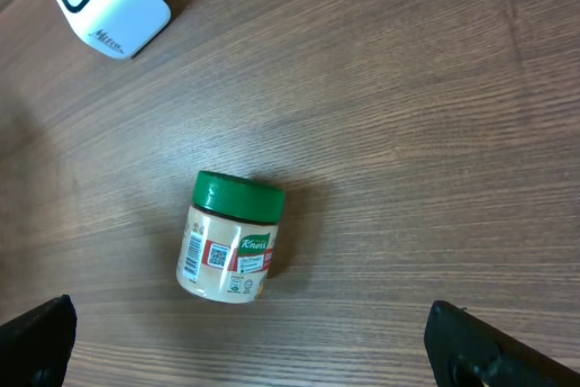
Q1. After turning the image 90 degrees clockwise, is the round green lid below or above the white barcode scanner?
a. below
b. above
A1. a. below

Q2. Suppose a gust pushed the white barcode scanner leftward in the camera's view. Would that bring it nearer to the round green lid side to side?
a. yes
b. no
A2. b. no

